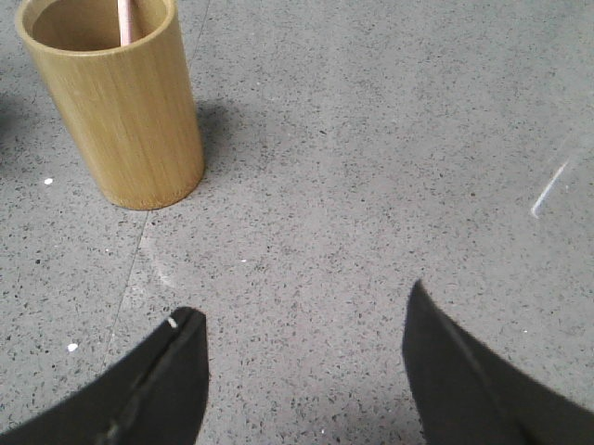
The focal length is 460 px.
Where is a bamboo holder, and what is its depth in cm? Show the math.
Position in the image: (122, 97)
Endpoints: (59, 110), (189, 85)
Size in the image = sqrt((189 - 59)**2 + (110 - 85)**2) = 132 px
True size ~ 7.5 cm
Distance from the camera = focal length * true size / size in the image = 460 * 7.5 / 132 = 26.1 cm
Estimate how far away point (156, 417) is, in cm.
8.2
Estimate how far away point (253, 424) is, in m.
0.25
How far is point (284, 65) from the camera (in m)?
0.43
